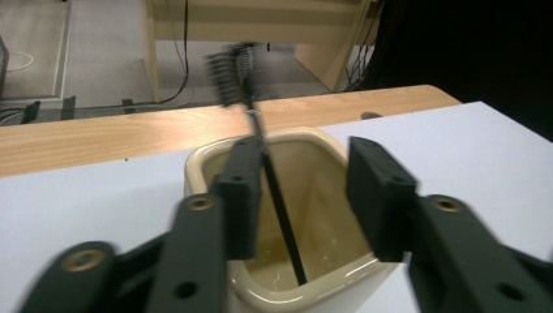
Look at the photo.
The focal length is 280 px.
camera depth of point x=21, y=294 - 0.16 m
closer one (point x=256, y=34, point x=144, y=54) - point x=256, y=34
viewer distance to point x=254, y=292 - 0.09 m
